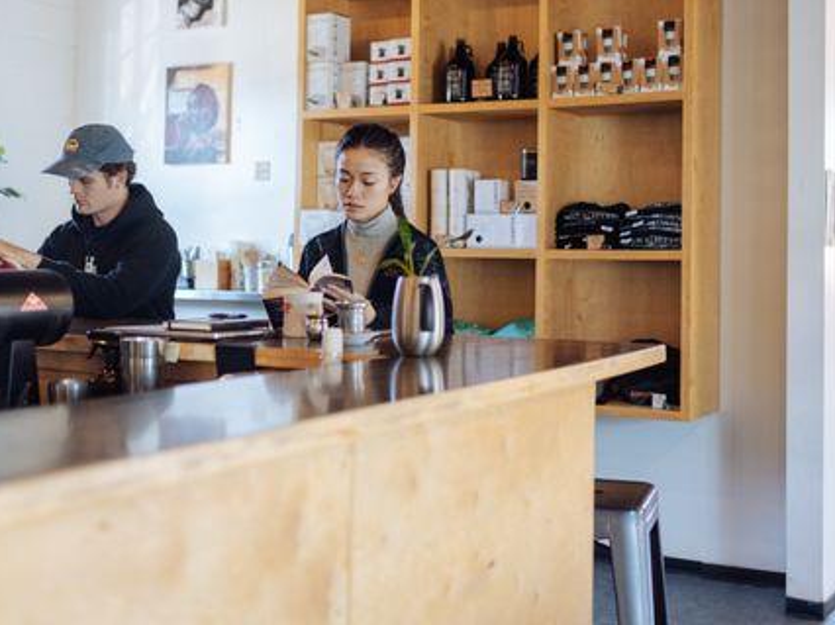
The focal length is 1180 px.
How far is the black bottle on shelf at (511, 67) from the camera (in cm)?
468.8
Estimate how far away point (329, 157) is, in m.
5.117
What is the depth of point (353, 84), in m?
5.039
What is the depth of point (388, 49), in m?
4.924
